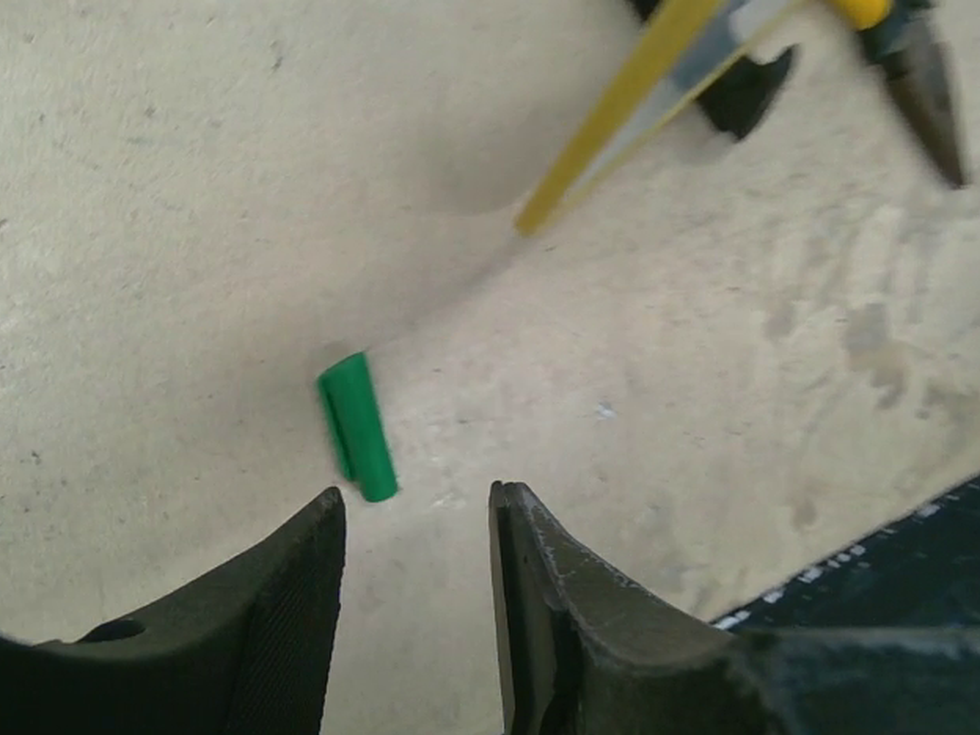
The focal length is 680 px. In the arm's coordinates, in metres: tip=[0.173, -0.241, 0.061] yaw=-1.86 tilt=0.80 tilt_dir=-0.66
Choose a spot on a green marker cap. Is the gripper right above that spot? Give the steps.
Green marker cap: pixel (357, 427)
Going straight down, the gripper lands at: (377, 451)
Offset right in the picture ≈ -0.006 m
Offset up in the picture ≈ 0.007 m
Picture right, in the arm's axes = (cos(yaw), sin(yaw)) = (cos(-1.86), sin(-1.86)) = (-0.285, -0.958)
Picture up, in the arm's axes = (-sin(yaw), cos(yaw)) = (0.958, -0.285)
Move = offset right * picture right + offset up * picture up = -0.006 * (-0.285, -0.958) + 0.007 * (0.958, -0.285) = (0.008, 0.004) m
New position = tip + move = (0.173, -0.241) + (0.008, 0.004) = (0.181, -0.237) m
Distance to move = sqrt(0.008^2 + 0.004^2) = 0.009 m
Lined up (within 0.02 m)? 0.009 < 0.02, so yes
